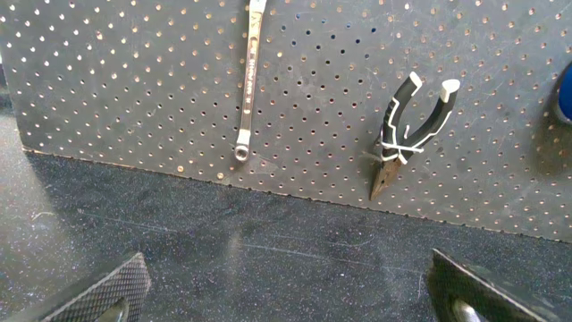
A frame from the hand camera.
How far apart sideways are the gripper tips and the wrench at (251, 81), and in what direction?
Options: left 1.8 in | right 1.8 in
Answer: left 1.8 in
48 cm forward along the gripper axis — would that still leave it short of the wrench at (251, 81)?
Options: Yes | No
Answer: No
